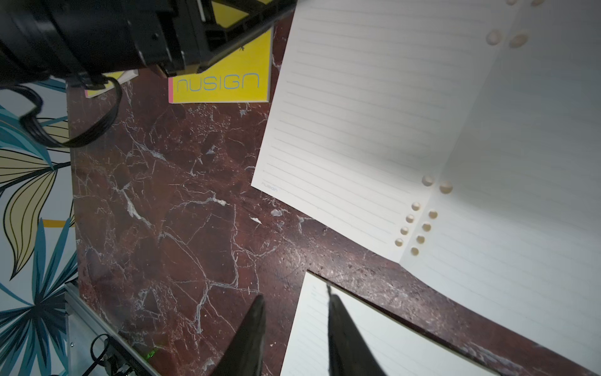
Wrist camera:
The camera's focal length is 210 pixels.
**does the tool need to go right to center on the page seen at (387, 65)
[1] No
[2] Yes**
[2]

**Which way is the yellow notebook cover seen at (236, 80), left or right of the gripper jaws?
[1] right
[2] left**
[2]

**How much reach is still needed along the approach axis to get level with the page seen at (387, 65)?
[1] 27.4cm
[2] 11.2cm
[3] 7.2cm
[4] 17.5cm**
[2]

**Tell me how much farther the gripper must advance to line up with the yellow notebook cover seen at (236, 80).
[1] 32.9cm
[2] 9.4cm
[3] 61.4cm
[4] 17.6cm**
[4]

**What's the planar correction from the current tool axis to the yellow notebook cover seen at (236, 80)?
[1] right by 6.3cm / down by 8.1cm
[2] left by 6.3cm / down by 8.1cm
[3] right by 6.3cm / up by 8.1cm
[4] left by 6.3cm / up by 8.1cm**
[4]

